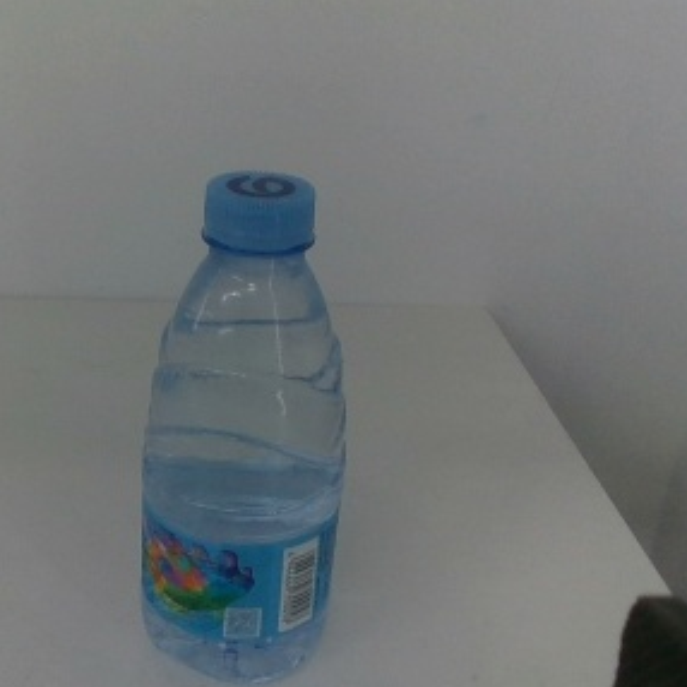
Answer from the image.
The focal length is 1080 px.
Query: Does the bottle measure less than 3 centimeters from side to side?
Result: Nope.
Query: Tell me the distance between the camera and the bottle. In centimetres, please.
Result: About 32.4 centimeters.
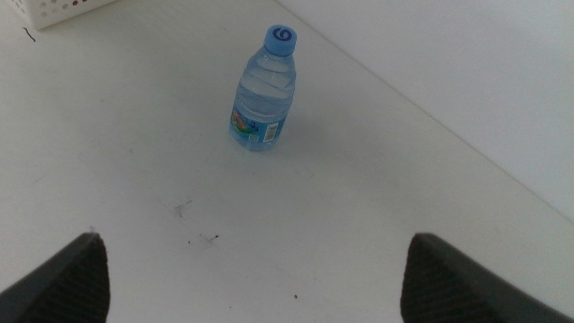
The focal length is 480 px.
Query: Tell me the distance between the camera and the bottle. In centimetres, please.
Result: About 50.8 centimeters.
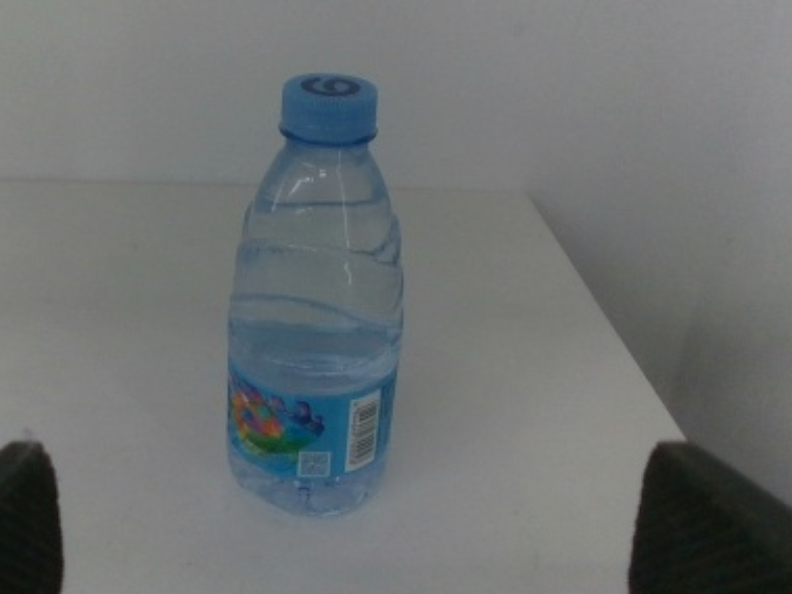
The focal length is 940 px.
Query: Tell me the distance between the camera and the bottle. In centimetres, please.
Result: About 32.7 centimeters.
